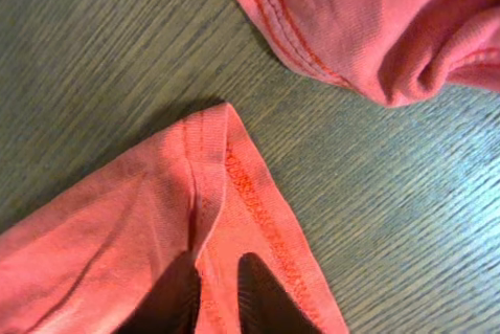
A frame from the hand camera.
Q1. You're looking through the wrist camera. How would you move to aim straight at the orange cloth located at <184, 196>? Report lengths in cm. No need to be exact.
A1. 1 cm to the left; 0 cm up

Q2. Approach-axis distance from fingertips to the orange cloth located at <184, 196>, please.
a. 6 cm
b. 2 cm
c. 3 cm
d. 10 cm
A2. c.

